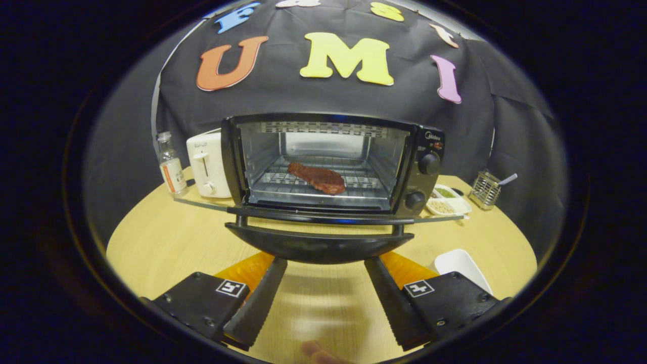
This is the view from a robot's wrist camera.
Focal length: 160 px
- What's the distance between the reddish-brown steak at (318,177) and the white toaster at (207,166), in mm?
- Around 245 millimeters.
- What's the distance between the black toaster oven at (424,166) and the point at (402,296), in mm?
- Around 207 millimeters.
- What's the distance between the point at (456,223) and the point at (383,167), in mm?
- Around 225 millimeters.
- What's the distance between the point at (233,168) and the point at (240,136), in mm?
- Around 59 millimeters.
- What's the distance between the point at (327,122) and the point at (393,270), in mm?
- Around 202 millimeters.
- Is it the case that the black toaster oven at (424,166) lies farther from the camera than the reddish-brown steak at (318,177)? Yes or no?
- no
